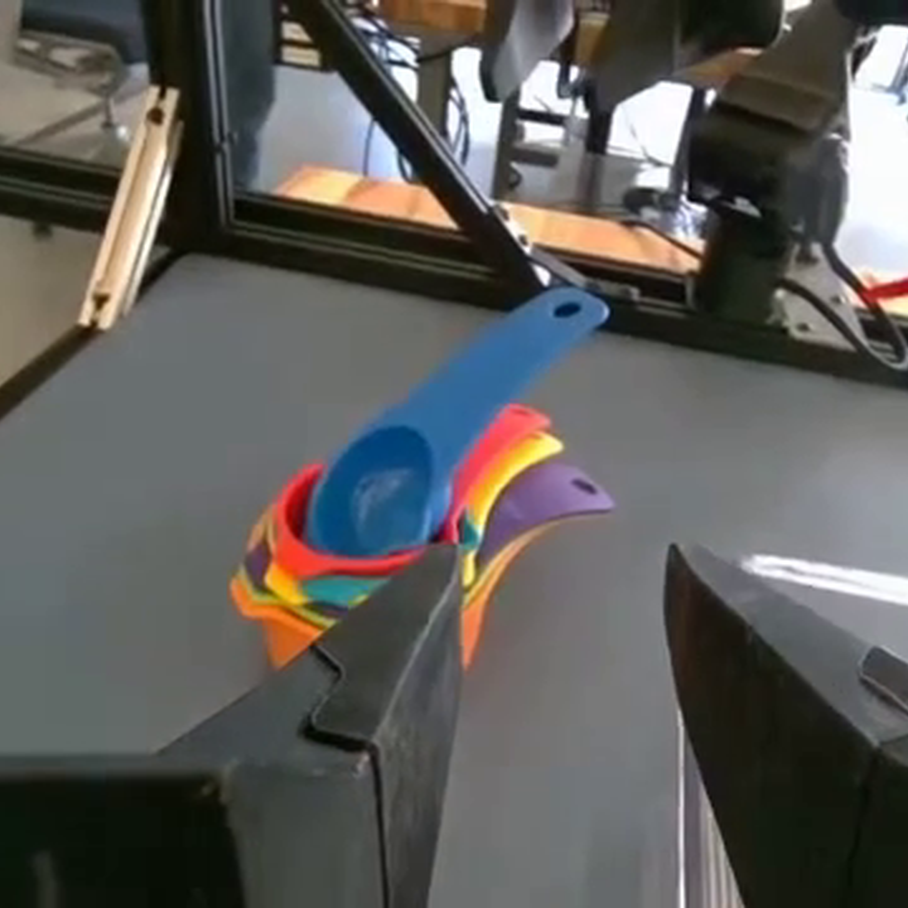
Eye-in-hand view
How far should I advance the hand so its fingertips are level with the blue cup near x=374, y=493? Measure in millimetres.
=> Close to 152mm.
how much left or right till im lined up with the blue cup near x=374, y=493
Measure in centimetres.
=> Around 5.4cm to the left.
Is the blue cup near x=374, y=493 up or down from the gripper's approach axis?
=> It's down in the gripper's frame.
